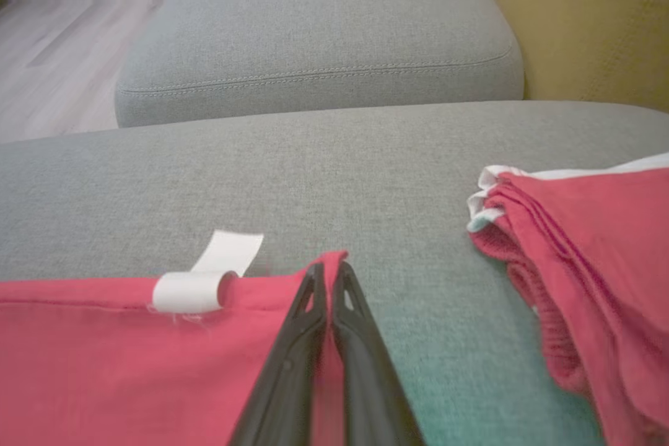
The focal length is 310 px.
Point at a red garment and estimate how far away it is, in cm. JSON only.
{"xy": [604, 240], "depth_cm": 11.2}
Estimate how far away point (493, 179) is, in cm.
17.5
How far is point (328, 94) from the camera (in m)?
0.360
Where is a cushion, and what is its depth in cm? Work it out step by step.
Position in the image: (233, 57)
Opposite edges: (124, 65), (513, 37)
Size in the image = √((513 − 124)² + (65 − 37)²) = 390 px
Real size ≈ 49.7 cm
Distance from the camera = focal length × real size / size in the image = 310 × 49.7 / 390 = 39.5 cm
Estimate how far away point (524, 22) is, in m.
0.382
